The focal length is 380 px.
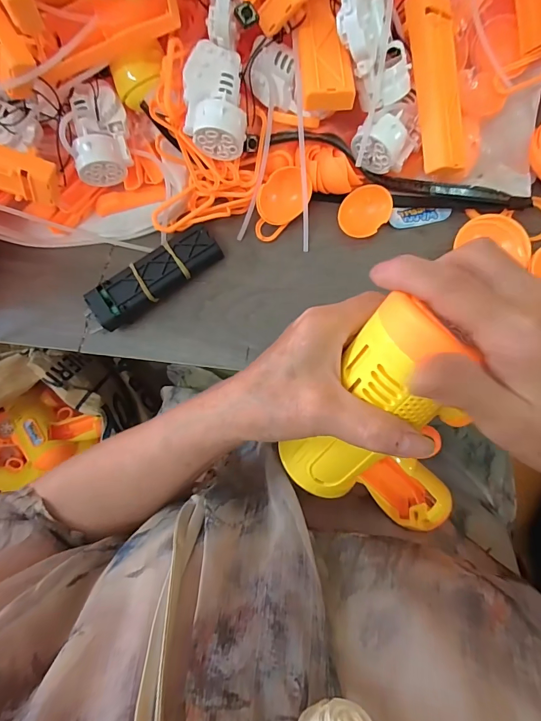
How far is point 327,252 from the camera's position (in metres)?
0.307

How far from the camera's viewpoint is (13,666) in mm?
161

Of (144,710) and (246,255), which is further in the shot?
(246,255)

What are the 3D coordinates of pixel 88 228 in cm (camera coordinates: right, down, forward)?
(-15.3, -11.1, 32.5)

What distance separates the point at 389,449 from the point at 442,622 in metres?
0.082

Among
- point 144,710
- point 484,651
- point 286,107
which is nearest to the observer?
point 144,710

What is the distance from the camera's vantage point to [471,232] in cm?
27.6

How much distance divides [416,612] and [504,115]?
34.8cm

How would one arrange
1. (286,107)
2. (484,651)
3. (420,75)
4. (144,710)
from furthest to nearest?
(286,107)
(420,75)
(484,651)
(144,710)

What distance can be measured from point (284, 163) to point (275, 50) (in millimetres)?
71

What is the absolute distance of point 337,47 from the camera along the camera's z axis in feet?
0.790

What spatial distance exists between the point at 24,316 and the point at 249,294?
190 millimetres

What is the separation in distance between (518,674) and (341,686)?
7.7cm

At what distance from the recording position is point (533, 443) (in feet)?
0.474

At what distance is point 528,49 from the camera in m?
0.276

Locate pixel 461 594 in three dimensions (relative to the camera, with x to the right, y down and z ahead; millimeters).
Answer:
(97, 118, 188)

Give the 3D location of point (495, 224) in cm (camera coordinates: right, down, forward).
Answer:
(16.9, -10.1, 27.7)

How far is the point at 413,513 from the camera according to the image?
253 mm

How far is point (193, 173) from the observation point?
0.949 ft

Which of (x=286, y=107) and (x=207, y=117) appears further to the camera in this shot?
(x=286, y=107)

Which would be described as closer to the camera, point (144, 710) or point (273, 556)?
point (144, 710)

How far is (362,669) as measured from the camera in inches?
6.27

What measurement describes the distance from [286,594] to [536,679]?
11.2 cm
